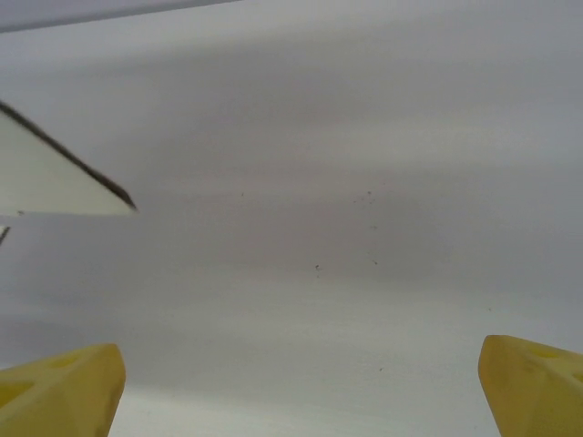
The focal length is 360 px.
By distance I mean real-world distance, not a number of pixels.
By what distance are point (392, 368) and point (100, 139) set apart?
14.09 inches

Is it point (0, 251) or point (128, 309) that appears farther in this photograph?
point (0, 251)

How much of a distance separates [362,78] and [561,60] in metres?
0.165

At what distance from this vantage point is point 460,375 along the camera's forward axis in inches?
8.75

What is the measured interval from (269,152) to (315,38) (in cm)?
14.2

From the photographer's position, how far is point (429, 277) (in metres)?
0.250

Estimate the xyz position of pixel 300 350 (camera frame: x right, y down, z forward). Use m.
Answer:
(0.005, 0.093, 0.249)

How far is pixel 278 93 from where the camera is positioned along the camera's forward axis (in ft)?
1.147

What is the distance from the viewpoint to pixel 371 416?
0.224 meters

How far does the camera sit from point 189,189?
32.6cm

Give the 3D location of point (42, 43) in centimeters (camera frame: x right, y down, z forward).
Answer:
(-34.2, -23.8, 48.0)

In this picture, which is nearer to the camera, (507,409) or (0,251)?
(507,409)

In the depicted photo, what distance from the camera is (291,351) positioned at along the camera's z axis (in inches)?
9.85

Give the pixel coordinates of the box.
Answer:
(46, 177)

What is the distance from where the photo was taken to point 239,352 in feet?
0.846

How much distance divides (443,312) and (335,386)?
0.088 meters

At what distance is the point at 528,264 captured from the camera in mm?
239

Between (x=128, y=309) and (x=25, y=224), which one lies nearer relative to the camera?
(x=128, y=309)
